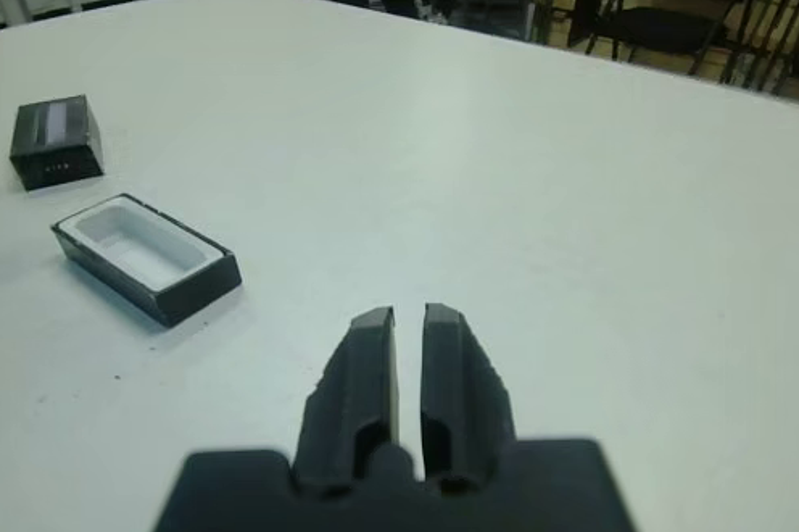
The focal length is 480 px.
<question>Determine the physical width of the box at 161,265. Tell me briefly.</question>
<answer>For the box at 161,265, the width is 5.3 cm.</answer>
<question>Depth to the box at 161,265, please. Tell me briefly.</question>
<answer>The camera sees the box at 161,265 at a depth of 27.8 cm.</answer>
